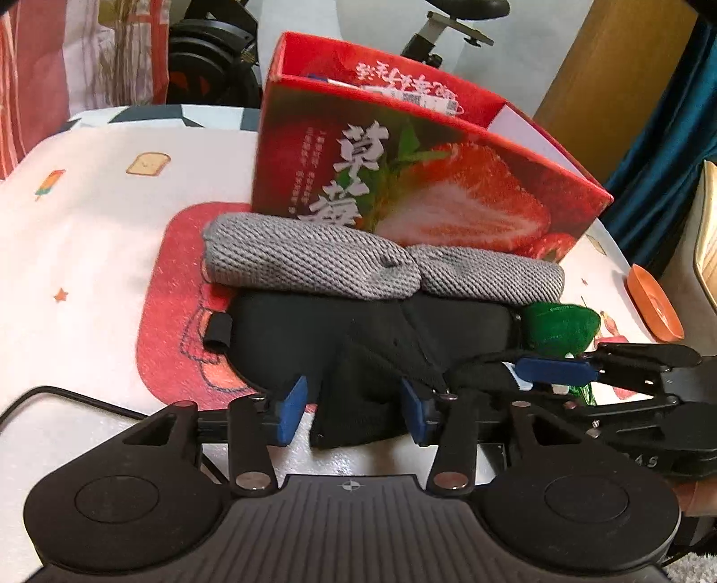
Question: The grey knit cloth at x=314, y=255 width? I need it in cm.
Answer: 4.5 cm

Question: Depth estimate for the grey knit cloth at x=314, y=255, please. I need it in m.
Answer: 0.197 m

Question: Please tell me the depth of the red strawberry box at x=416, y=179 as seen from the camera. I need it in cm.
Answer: 20.7 cm

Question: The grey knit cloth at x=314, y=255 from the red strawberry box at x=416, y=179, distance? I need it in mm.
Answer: 84 mm

